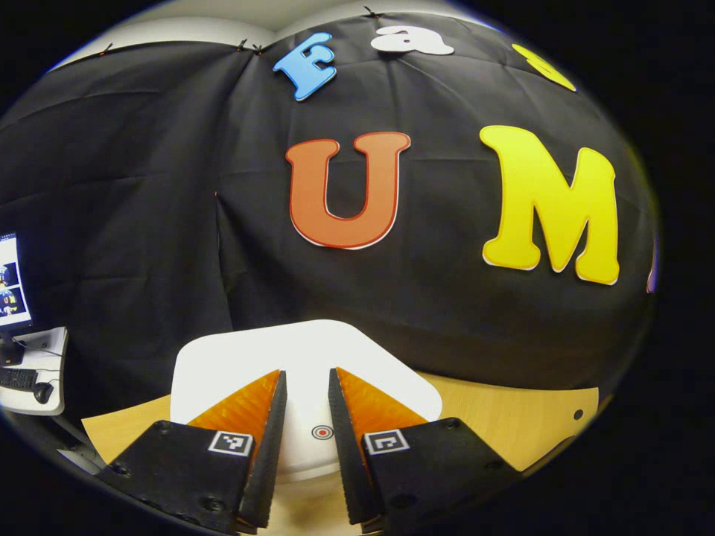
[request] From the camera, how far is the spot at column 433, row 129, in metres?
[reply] 0.386
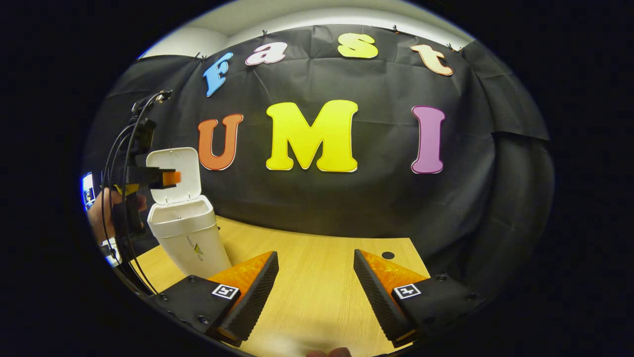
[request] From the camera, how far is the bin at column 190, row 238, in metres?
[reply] 0.291
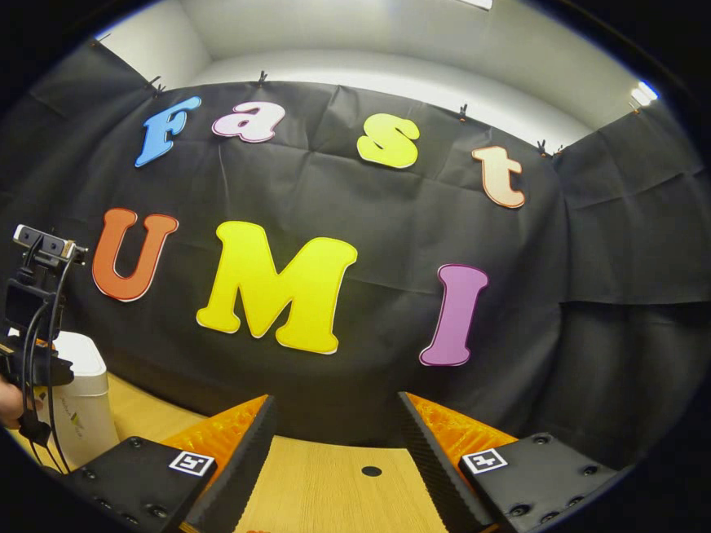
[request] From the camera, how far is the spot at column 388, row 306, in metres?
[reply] 0.620
